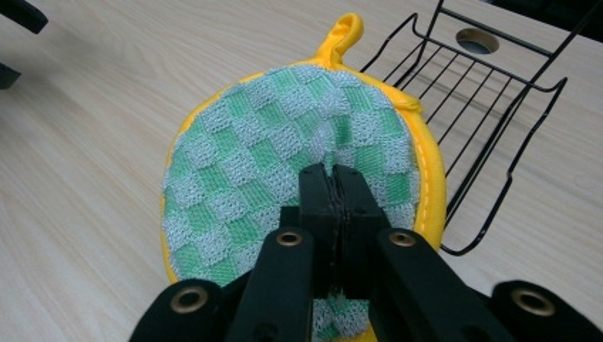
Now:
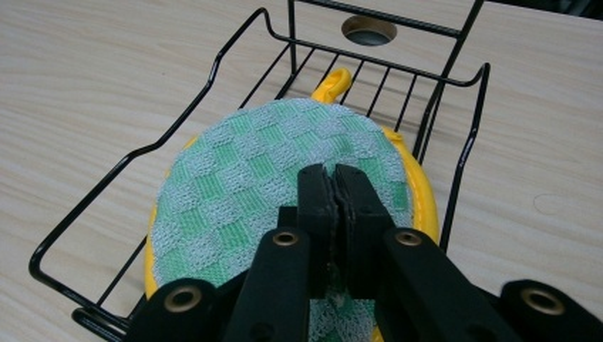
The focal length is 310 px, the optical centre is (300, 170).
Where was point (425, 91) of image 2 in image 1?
[513, 94]
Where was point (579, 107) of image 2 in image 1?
out of view
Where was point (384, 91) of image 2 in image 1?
[483, 88]
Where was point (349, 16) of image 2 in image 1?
[464, 27]
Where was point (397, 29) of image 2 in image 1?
[499, 44]
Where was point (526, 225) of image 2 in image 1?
[564, 190]
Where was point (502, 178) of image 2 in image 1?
[555, 160]
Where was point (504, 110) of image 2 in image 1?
[570, 117]
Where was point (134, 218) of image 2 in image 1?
hidden
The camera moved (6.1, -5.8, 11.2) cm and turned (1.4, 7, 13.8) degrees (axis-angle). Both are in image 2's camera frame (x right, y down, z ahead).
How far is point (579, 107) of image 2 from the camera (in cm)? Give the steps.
Same point in image 1: out of view, so can't triangulate
Depth ~ 22.1 cm
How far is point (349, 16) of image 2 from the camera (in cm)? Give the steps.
Same point in image 1: (464, 27)
Lens distortion: small
Without the rotation = (464, 27) rotated by (-1.4, -7, -13.8) degrees = (382, 14)
Parallax in x = 382 - 349 = 33 px
Pixels from centre = 382 - 300 = 82 px
Depth = (focal length * move right - pixels from centre * move ahead) / parallax = (310 * 6.1 - 82 * 11.2) / 33 = (1891 - 918.4) / 33 = 972.6 / 33 = 29.5 cm
